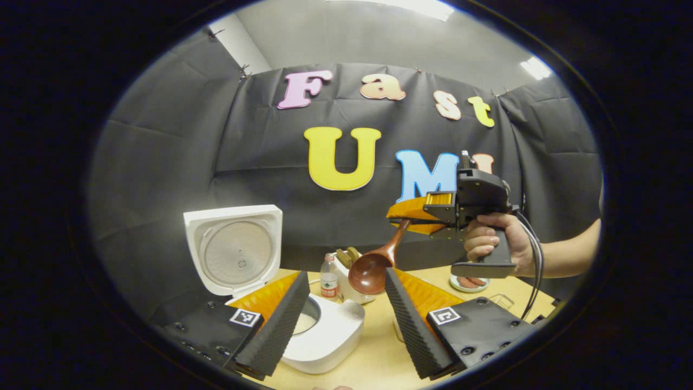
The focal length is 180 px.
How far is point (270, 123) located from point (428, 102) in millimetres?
922

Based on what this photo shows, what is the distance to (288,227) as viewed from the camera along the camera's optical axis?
807mm

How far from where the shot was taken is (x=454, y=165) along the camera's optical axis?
819 mm

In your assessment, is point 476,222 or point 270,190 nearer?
point 476,222

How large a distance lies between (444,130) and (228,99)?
132.5 cm

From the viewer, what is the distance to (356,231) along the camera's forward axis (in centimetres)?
82.7

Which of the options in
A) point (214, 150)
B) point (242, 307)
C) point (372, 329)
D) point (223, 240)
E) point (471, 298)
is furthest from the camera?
point (214, 150)

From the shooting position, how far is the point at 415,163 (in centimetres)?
81.9

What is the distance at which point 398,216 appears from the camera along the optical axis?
265mm

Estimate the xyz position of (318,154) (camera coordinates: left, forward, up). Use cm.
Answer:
(13.1, 79.0, 24.2)

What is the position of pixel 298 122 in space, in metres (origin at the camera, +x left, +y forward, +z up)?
(0.245, 0.785, 0.452)

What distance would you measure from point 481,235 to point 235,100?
4.254 ft

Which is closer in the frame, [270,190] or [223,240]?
[223,240]

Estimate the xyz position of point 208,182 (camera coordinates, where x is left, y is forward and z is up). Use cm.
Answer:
(70.6, 67.4, 10.0)

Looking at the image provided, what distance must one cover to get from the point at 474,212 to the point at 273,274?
1.754 ft

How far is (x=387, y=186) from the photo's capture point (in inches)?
32.32

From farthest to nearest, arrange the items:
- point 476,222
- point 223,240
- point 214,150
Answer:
1. point 214,150
2. point 223,240
3. point 476,222

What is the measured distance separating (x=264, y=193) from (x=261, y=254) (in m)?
0.459

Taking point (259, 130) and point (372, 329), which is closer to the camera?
point (372, 329)

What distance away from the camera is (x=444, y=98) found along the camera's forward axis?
0.800 meters

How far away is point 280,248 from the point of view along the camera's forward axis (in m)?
0.463

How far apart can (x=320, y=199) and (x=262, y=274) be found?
1.572 ft

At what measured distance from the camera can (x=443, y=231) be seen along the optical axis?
0.238 metres
